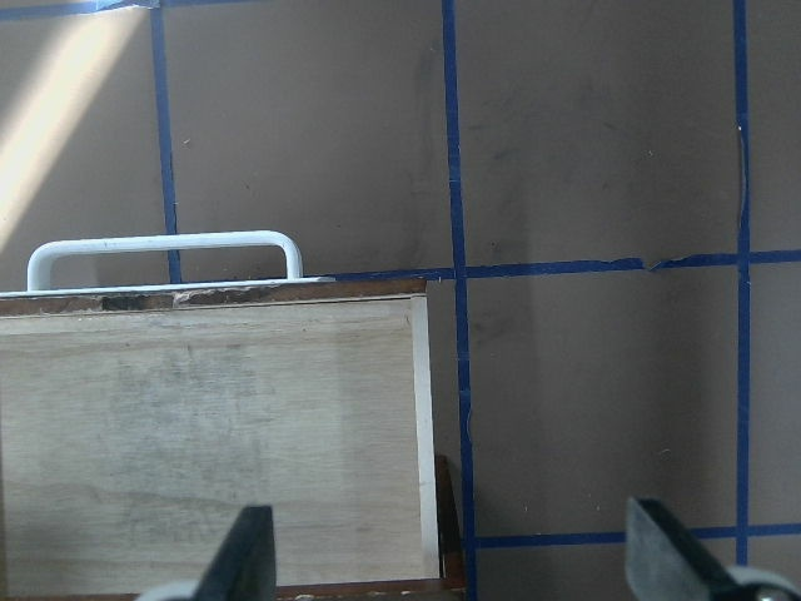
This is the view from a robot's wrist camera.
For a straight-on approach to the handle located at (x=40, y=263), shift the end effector 9 inches left and 2 inches up.
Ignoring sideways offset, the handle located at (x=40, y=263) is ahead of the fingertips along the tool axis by 8 inches.
